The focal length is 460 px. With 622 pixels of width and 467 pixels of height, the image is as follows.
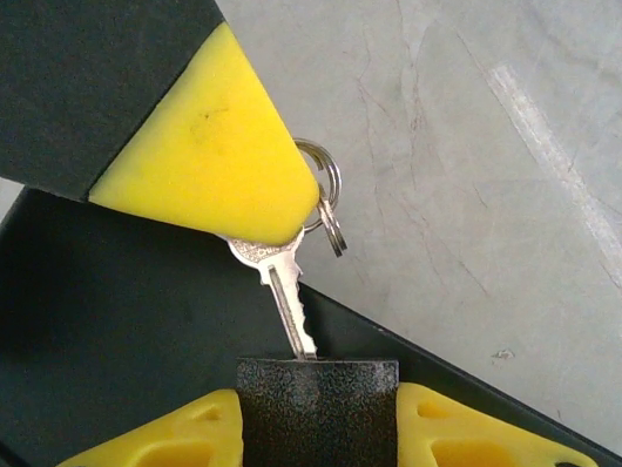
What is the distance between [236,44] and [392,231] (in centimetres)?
21.9

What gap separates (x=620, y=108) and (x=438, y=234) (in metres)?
0.128

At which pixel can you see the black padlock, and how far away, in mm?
(318, 428), 83 mm

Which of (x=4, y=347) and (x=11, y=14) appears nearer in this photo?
(x=11, y=14)

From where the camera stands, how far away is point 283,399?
0.281ft

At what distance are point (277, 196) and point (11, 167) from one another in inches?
1.69

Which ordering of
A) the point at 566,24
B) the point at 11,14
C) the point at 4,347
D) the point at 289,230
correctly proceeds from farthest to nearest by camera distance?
the point at 566,24, the point at 4,347, the point at 289,230, the point at 11,14

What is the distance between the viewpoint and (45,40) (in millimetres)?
67

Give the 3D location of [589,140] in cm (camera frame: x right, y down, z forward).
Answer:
(16.2, -5.4, 26.4)

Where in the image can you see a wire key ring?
[328, 201]

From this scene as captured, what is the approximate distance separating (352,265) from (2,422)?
19.9 cm

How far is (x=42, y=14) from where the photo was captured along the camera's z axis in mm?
66

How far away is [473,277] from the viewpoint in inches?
10.35

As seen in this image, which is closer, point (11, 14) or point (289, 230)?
point (11, 14)

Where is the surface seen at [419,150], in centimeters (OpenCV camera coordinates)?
(6.7, -5.1, 28.6)

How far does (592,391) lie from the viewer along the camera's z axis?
23.7 centimetres

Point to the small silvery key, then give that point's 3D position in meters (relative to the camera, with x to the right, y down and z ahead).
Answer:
[286,293], at (-0.005, 0.013, 0.099)

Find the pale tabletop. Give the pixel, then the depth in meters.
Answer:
(513, 135), 0.275 meters

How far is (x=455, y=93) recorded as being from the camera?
0.945ft

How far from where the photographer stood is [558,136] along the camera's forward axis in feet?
0.882

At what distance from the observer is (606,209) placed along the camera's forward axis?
0.835ft
